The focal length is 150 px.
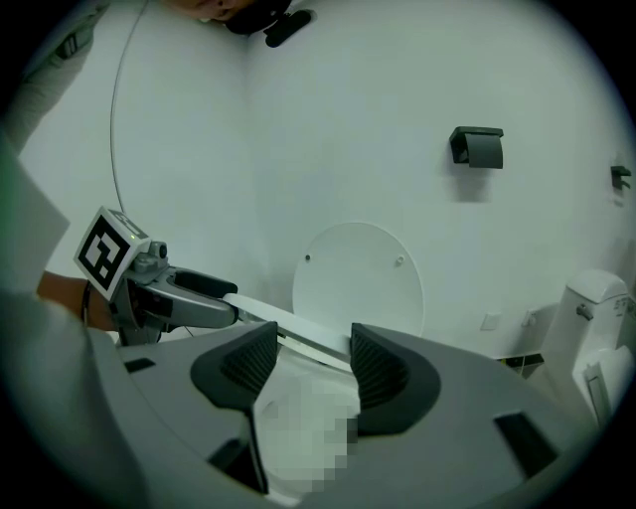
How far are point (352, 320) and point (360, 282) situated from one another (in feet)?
0.364

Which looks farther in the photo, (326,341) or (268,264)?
(268,264)

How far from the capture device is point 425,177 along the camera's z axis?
0.447 metres

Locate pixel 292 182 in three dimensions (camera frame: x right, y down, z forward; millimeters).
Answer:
(-129, -361, 739)

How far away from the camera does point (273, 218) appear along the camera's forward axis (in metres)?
0.870

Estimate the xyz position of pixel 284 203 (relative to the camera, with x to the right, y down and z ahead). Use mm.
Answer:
(-181, -267, 800)

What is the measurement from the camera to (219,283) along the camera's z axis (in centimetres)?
20.2

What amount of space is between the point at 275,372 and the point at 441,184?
32.98 inches

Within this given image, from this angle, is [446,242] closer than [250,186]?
Yes

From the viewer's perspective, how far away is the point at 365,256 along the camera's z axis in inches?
14.12

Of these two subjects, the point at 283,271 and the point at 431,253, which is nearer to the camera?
the point at 431,253

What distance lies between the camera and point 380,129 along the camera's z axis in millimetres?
470

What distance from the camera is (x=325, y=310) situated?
423mm

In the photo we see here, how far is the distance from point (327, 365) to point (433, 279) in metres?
0.520

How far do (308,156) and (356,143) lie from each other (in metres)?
0.237

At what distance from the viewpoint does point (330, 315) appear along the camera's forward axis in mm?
416

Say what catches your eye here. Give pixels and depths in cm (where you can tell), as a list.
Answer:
- black wall fitting [477,147]
- seat [298,333]: 10.4 cm

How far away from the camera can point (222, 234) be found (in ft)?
2.380
